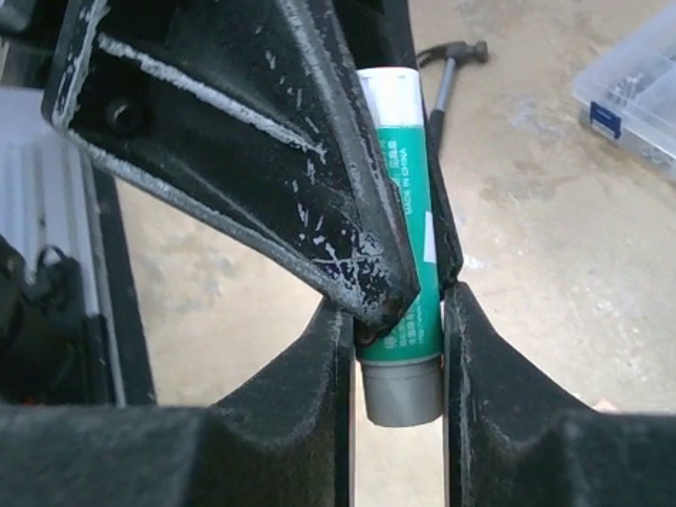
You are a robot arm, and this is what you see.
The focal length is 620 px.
[request] Checking: how far is the spot at pixel [403, 413] from my camera right now, in centimeters?
[reply] 7.6 centimetres
[request] Give the depth of the spot at pixel [429, 208] relative to the camera. Give it in centimeters.
[reply] 12.6 centimetres
[request] how far apart the spot at pixel [429, 208] and the spot at pixel [281, 400]
Give it in centimeters.
[reply] 5.9 centimetres
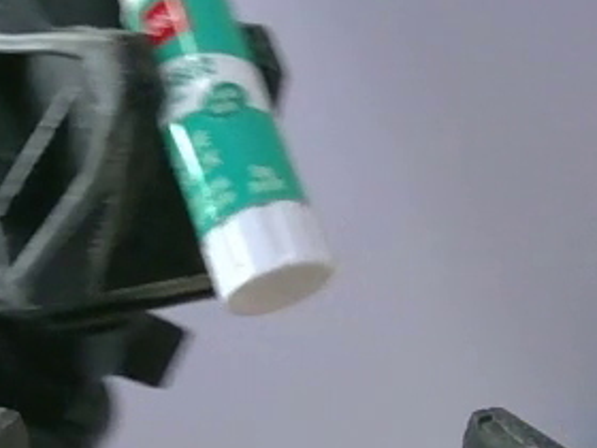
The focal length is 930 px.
[request] Checking: how far is the spot at pixel [542, 1] from my camera right now, in centimeters?
[reply] 76.9 centimetres
[request] Give the depth of the spot at pixel [363, 378] relative to the camera. Give it in centimeters.
[reply] 74.6 centimetres
[request] how far apart the spot at pixel [446, 342] and the spot at pixel [542, 1]
Give it in centimeters.
[reply] 28.2 centimetres
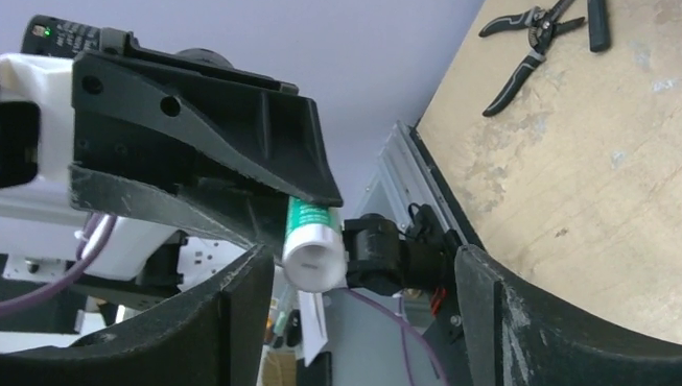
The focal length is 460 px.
[request] Checking: how far is the spot at pixel [177, 88] from my camera right now, in centimeters?
[reply] 20.0 centimetres
[request] Give the depth of the spot at pixel [71, 155] relative to the camera. Give it in centimeters.
[reply] 21.4 centimetres
[request] how far apart the spot at pixel [363, 283] and the spot at pixel [198, 175]
Give it in centimeters.
[reply] 35.4 centimetres
